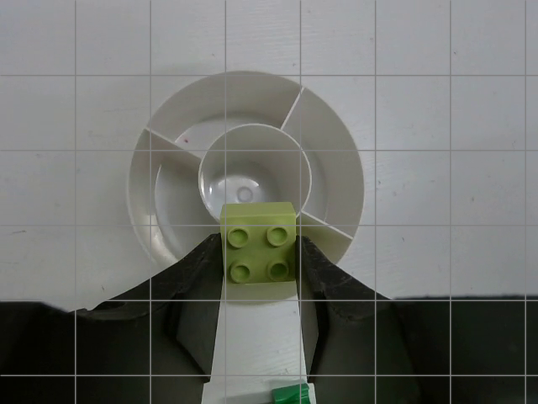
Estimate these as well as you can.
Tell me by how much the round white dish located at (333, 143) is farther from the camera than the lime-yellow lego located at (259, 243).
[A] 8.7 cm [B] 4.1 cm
[A] 8.7 cm
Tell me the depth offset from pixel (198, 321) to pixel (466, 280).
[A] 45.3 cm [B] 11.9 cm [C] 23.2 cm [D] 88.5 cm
[C] 23.2 cm
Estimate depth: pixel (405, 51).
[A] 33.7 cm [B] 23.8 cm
[A] 33.7 cm
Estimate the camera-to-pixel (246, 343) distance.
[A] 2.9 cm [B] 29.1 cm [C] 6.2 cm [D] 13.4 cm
[B] 29.1 cm
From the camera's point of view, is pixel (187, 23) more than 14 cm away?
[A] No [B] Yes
[B] Yes
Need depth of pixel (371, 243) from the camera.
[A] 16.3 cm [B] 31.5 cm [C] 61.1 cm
[B] 31.5 cm
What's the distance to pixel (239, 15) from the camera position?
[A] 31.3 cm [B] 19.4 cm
[A] 31.3 cm
